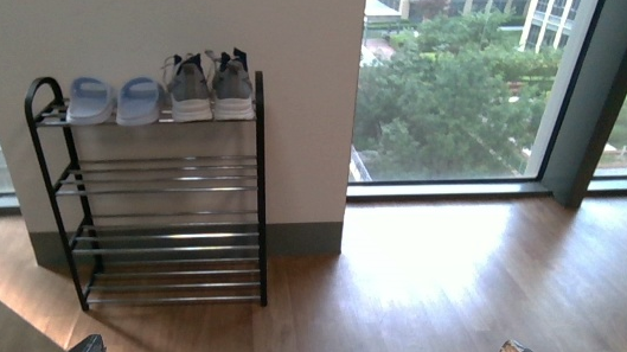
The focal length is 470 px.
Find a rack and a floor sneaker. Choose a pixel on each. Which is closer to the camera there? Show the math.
Rack: pixel (196, 251), depth ≈ 144.7 cm
Floor sneaker: pixel (232, 87), depth ≈ 109.7 cm
Comparison: 109.7 < 144.7
Closer: floor sneaker
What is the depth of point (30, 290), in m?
1.299
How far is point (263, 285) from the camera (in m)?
1.264
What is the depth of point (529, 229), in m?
1.598
